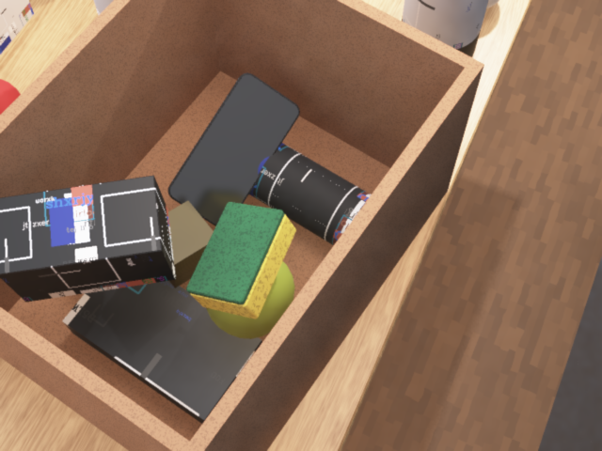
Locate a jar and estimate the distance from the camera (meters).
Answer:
(308, 194), 0.882 meters

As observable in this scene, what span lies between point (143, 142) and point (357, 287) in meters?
0.30

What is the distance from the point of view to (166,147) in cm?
97.6

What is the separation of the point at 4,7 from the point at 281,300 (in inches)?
19.12

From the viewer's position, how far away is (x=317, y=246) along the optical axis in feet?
3.03

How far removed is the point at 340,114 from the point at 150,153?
209 millimetres

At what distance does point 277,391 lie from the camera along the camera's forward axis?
72.9 cm

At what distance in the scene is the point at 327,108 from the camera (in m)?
0.94

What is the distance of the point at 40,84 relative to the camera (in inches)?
29.54

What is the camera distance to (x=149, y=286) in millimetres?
858

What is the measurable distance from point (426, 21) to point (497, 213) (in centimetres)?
86.3

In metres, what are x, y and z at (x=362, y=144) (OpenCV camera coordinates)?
(0.065, -0.086, 0.958)

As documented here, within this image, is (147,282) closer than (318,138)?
Yes

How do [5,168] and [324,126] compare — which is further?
[324,126]

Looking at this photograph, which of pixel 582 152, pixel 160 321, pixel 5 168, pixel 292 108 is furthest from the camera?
pixel 582 152

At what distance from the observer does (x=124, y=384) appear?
85.9 centimetres

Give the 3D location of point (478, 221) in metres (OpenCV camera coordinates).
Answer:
(0.341, -0.008, 1.750)

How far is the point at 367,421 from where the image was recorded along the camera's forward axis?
1.58m

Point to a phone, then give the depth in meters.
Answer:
[234,147], 0.890 meters
